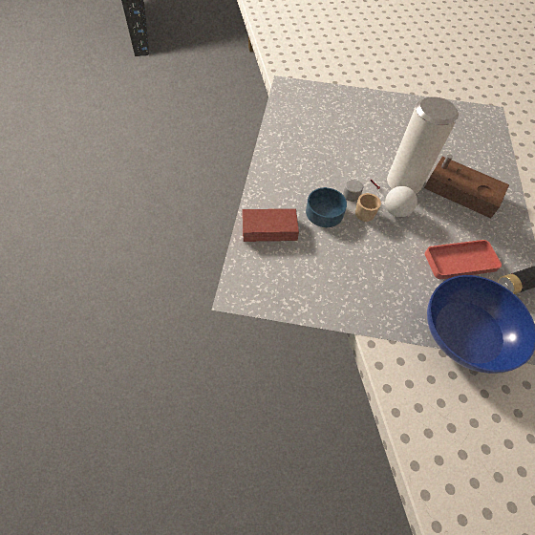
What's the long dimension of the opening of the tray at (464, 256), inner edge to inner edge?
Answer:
about 87 mm
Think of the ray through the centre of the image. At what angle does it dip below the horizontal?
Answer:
about 57 deg
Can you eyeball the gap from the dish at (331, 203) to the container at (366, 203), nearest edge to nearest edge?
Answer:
about 15 mm
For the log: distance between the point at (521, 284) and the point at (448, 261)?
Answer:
about 87 mm
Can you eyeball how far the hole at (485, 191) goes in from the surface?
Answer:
about 4 mm
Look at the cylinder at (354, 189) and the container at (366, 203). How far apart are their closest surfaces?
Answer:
about 10 mm
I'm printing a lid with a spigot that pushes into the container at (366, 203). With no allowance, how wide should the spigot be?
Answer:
about 26 mm
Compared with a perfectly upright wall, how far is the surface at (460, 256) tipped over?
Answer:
about 90 deg
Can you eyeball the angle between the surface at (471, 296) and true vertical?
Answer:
about 45 deg
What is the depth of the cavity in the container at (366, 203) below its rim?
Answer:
about 22 mm
